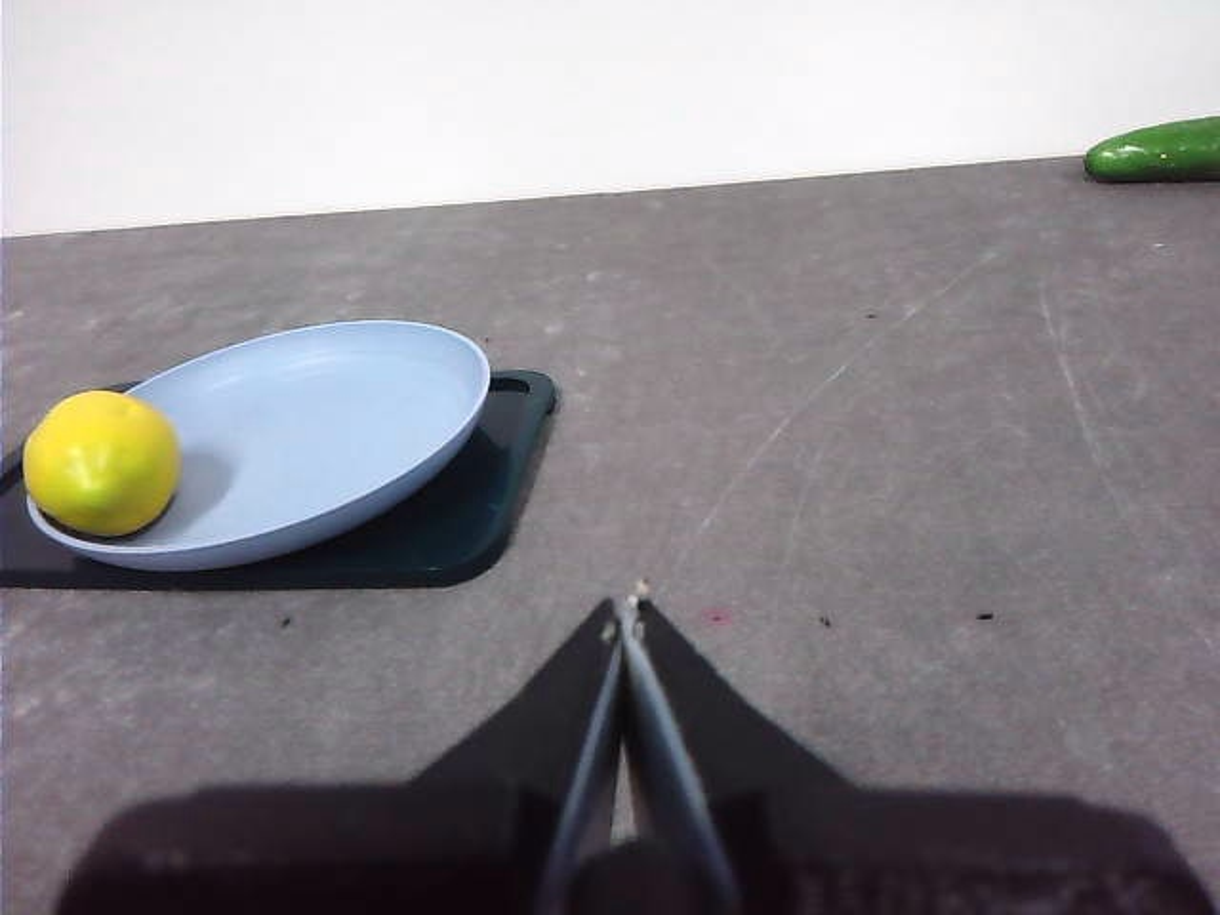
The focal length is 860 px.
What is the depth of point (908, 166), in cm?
72.7
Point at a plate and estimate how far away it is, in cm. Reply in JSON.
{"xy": [325, 429], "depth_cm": 42.0}
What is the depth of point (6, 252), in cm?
76.1
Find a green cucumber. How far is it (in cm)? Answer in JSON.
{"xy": [1152, 149], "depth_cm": 62.9}
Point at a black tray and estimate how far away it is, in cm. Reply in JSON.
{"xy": [429, 525], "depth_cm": 35.5}
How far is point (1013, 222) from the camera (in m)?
0.60
